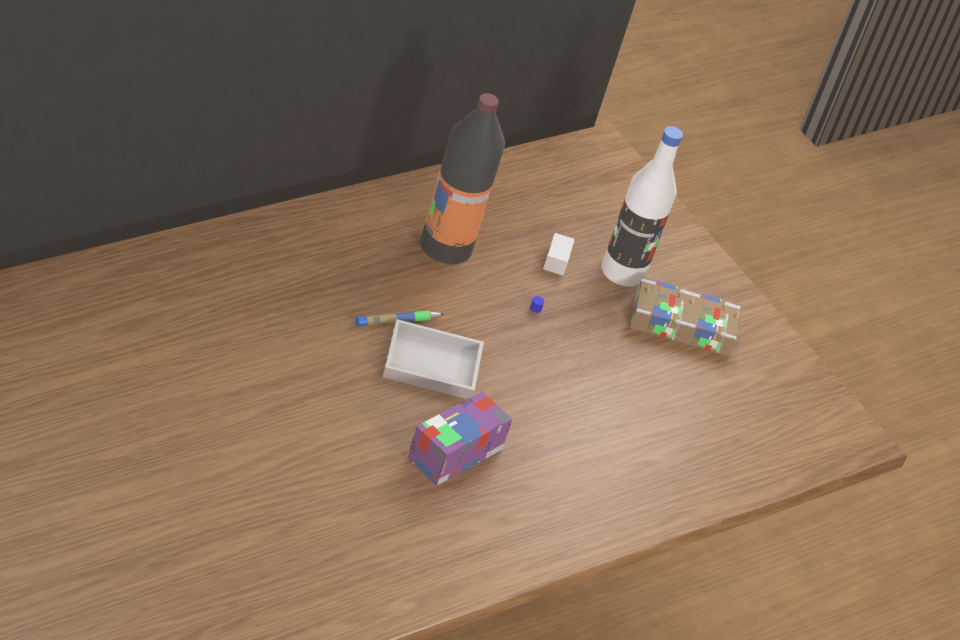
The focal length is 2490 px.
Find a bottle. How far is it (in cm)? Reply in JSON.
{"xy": [643, 215], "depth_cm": 400.4}
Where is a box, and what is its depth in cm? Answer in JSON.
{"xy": [558, 254], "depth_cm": 407.7}
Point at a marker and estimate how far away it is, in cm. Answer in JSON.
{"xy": [396, 316], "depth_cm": 390.8}
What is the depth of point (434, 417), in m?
3.687
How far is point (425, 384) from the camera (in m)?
3.823
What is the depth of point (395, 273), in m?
4.002
